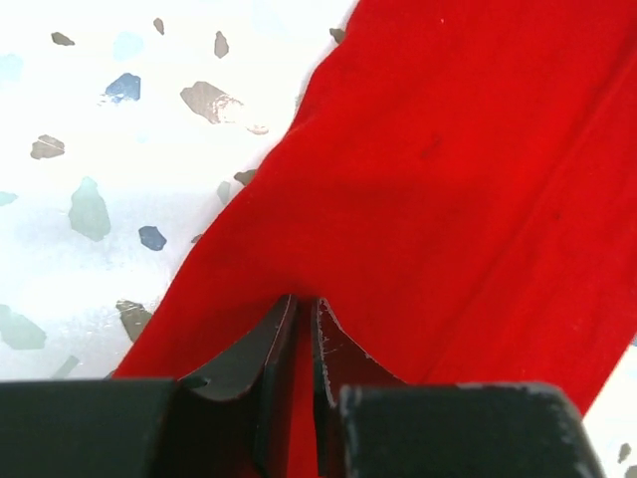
Checking the surface at [45, 364] against the surface at [560, 442], the one with less depth is the surface at [560, 442].
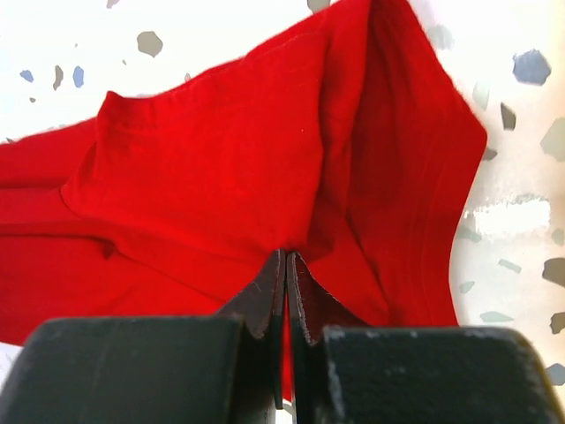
Checking the surface at [166, 40] against the surface at [366, 97], the one with less depth is the surface at [366, 97].
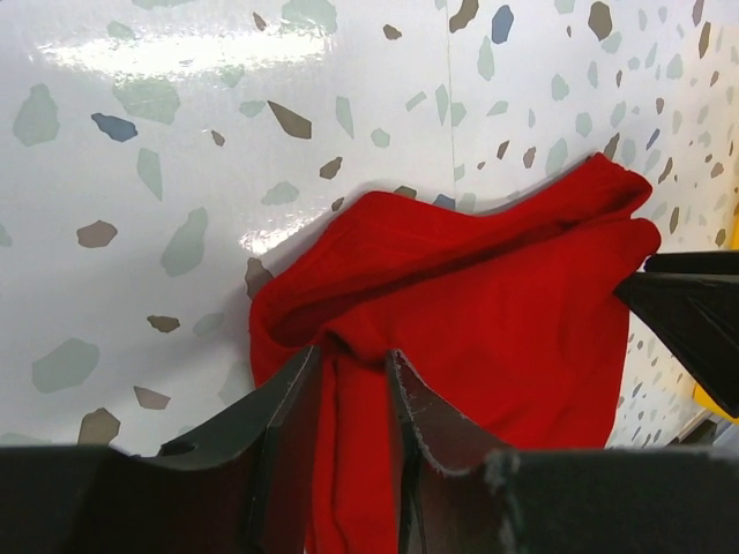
Checking the surface at [307, 291] against the surface at [560, 167], the one with less depth is the surface at [307, 291].
